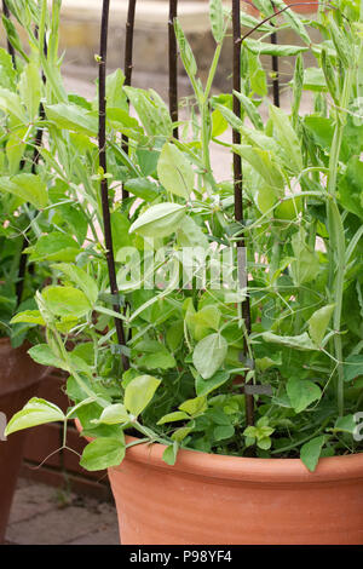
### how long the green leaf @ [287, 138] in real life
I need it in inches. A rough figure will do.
4 in

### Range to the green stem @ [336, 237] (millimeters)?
1722 mm

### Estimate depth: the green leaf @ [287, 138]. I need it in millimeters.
1705 mm

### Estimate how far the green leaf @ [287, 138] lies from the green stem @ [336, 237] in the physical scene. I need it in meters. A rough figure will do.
0.15 m

